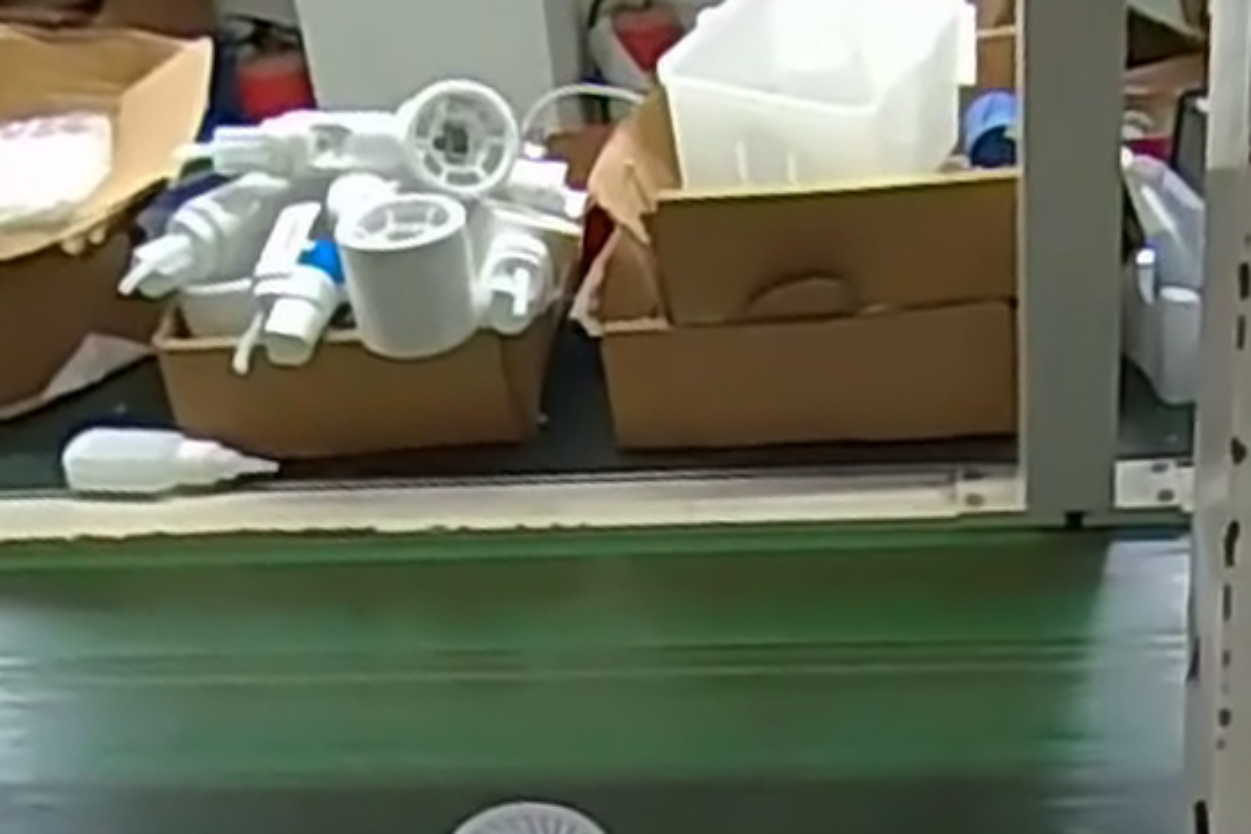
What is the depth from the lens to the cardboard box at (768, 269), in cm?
89.1
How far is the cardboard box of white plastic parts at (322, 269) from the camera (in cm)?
91.1
